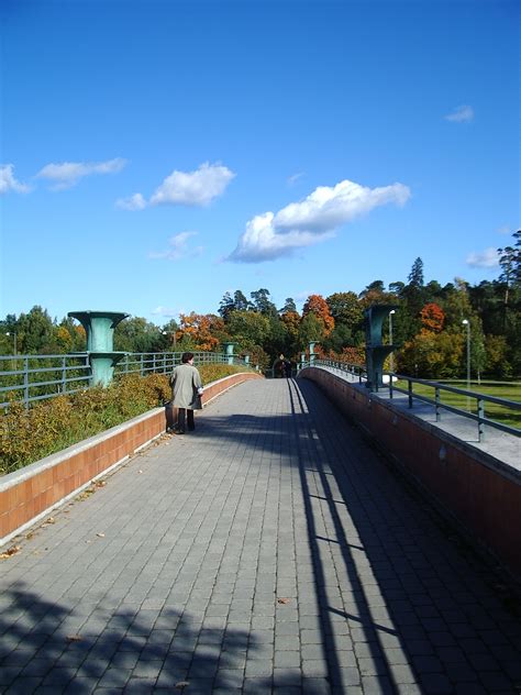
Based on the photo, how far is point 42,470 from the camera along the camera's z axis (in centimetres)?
653

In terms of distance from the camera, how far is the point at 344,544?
5.92 meters

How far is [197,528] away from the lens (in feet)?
21.3

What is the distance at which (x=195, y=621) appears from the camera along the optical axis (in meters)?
4.27

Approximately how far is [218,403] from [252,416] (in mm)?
4211

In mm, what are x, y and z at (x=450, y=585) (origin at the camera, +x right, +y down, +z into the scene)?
(1370, 1720, 4859)

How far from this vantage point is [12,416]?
7250 millimetres

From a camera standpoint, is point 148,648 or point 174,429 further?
point 174,429

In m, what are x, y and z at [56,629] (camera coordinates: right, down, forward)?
(-1.26, 1.74, 4.15)

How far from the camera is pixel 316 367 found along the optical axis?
3117 cm

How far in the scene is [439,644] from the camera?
3896 millimetres

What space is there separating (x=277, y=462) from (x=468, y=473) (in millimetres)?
4456

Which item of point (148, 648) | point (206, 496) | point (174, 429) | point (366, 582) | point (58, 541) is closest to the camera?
point (148, 648)

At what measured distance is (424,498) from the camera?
7.51m

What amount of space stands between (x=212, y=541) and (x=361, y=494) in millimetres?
2437

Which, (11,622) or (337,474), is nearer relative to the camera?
(11,622)

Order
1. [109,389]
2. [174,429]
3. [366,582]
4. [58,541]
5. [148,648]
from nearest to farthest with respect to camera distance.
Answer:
[148,648]
[366,582]
[58,541]
[109,389]
[174,429]

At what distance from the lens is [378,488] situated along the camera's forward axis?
8.14 m

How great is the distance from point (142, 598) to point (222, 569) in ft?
2.66

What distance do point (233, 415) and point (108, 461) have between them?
8315 mm

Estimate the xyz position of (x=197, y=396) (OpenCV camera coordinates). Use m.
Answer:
(-1.20, 0.93, 12.82)

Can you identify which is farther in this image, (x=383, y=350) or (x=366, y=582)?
(x=383, y=350)

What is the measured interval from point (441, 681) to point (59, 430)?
19.1ft
